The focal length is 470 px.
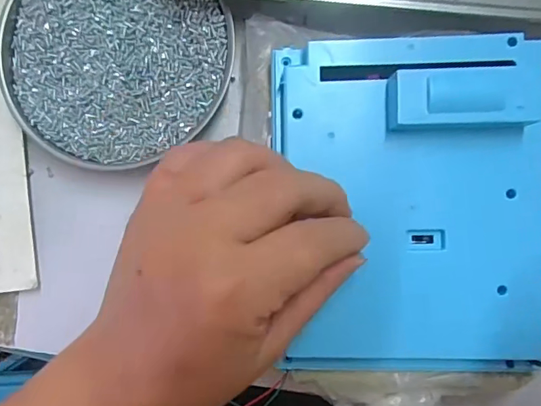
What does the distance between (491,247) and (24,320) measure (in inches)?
10.61

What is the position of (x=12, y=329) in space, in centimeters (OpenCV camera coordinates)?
(-16.4, 8.0, 28.4)

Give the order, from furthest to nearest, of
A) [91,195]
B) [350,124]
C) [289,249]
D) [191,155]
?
[91,195]
[350,124]
[191,155]
[289,249]

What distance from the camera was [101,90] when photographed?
0.903 feet

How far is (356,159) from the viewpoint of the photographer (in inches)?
9.02

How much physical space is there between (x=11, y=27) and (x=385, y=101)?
219 millimetres

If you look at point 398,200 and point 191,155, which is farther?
point 398,200

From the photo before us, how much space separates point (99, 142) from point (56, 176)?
0.139 ft

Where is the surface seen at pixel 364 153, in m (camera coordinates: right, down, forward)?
(0.043, -0.023, 0.229)

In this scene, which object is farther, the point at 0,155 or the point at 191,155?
the point at 0,155

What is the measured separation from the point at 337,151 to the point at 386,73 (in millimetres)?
42

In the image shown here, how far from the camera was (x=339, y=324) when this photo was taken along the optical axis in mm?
228

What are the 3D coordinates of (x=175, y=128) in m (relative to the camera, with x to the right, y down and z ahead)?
(-0.056, -0.044, 0.276)

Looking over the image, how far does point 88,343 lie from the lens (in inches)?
7.44

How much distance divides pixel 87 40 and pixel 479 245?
0.240 metres

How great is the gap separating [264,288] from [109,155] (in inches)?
6.26

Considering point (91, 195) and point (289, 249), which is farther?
point (91, 195)

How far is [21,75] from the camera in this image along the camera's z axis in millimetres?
271

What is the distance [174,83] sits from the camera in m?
0.278

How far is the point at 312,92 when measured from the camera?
0.748ft

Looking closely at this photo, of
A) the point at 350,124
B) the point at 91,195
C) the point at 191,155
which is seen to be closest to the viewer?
the point at 191,155

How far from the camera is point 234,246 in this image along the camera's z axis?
15.8cm

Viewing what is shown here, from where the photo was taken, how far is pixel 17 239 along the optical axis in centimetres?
27.6
